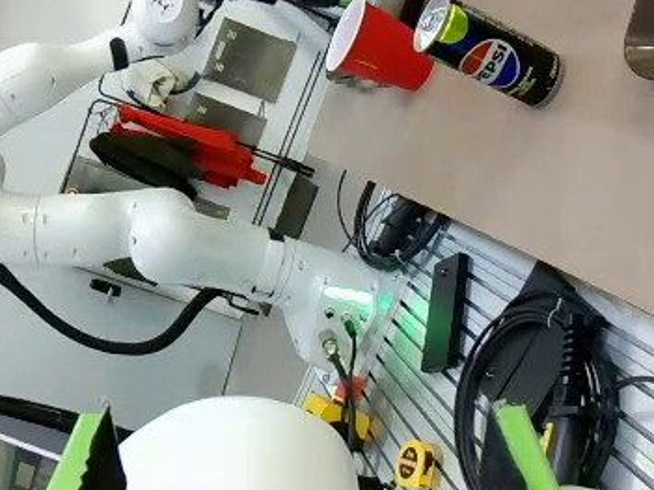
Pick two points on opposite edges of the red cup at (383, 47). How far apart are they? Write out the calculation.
True size: about 8.1 cm
Edge pixels: (368, 78), (398, 18)
Size in pixels = sqrt((398 - 368)^2 + (78 - 18)^2) = 67 px
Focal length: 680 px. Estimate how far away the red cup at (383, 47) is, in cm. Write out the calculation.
Depth = focal length * true size / size in pixels = 680 * 8.1 / 67 = 82.2 cm
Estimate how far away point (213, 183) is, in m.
4.806
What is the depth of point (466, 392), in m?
0.719
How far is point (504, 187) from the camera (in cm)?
55.2
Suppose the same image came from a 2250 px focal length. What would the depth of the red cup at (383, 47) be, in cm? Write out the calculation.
Depth = focal length * true size / size in pixels = 2250 * 8.1 / 67 = 272.0 cm
